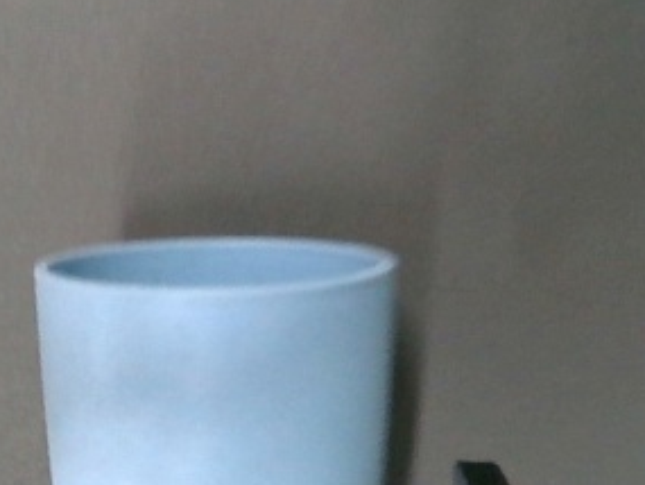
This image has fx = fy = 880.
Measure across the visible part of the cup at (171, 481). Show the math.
Real size ≈ 7.8 cm
Endpoints: (53, 481), (381, 481)
Apparent size = 381 − 53 = 328 px
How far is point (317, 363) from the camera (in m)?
0.189
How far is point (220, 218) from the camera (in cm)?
23.6
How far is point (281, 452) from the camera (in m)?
0.186
